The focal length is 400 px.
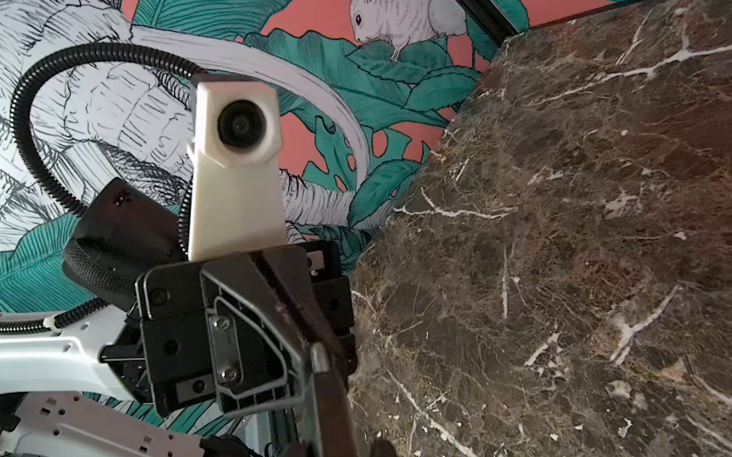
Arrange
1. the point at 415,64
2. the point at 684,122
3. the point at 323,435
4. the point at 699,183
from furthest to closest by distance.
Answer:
the point at 415,64, the point at 684,122, the point at 699,183, the point at 323,435

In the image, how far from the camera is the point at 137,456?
40.9cm

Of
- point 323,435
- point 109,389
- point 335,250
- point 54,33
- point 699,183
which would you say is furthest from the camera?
point 54,33

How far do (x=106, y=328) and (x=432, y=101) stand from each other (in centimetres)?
65.8

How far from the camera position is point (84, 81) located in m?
0.593

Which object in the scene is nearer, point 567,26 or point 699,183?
point 699,183

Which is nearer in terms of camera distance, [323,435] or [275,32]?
[323,435]

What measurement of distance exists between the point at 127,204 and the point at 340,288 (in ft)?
0.451

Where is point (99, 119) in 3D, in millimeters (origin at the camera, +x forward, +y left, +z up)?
(611, 429, 163)

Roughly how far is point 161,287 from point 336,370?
0.337 feet

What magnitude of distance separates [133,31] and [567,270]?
671 mm

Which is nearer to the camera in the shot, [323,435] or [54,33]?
[323,435]

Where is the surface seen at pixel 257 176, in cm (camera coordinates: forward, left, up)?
(18.5, 5.2, 2.2)

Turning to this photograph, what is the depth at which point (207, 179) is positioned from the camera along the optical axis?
17.6cm

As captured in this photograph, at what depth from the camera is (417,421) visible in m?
0.437

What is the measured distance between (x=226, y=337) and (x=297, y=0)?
64.6 centimetres

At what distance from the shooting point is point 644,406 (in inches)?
11.43

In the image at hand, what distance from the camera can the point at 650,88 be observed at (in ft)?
1.426

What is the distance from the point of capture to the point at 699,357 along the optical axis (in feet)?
0.927

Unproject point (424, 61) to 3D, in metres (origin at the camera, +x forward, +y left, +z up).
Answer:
(0.765, -0.104, 0.291)

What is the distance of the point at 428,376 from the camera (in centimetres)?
46.1

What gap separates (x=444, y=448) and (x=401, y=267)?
10.74 inches

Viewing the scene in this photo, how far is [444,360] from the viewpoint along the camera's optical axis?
1.498 ft
